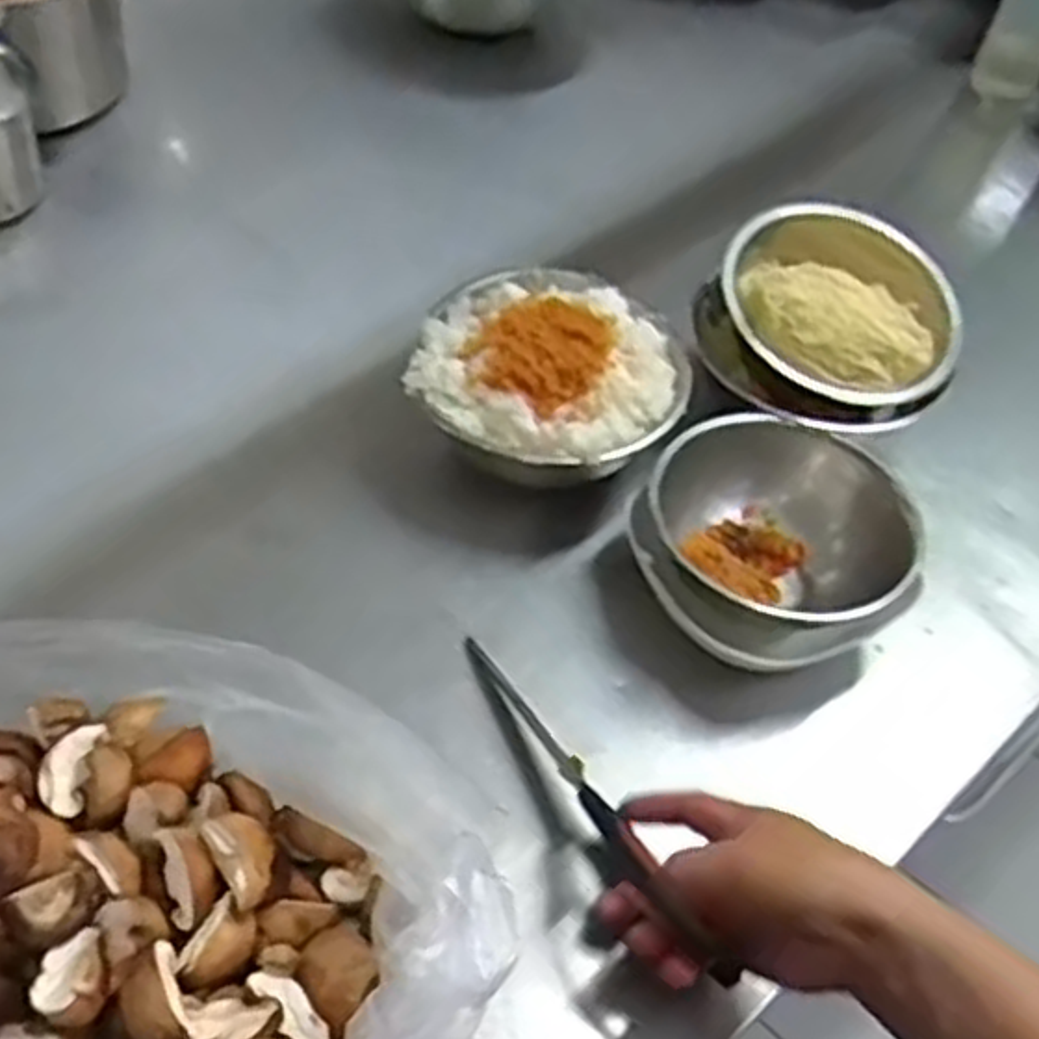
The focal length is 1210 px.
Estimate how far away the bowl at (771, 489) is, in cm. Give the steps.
Edge pixels: (629, 542), (923, 542)
Physical span ≈ 17.2 cm
Span in pixels = 923 - 629 = 294 px
Distance = focal length · physical span / span in pixels = 1210 · 17.2 / 294 = 70.8 cm
